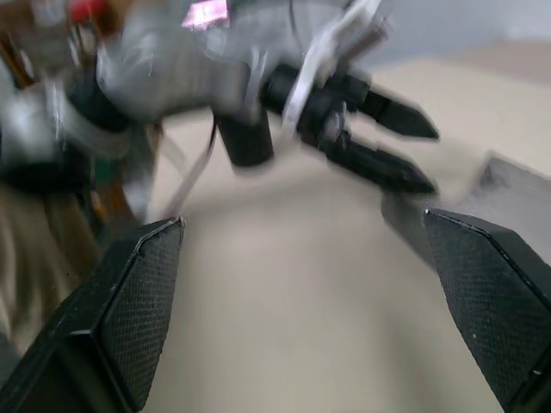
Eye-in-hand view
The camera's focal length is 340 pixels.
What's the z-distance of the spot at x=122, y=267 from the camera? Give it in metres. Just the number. 0.066
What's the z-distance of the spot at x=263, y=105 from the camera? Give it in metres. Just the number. 0.261
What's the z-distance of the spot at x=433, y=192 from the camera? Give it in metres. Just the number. 0.244
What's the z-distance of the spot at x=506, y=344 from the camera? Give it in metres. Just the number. 0.066
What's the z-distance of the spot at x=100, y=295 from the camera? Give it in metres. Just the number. 0.061
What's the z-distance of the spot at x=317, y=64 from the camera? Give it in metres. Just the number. 0.230
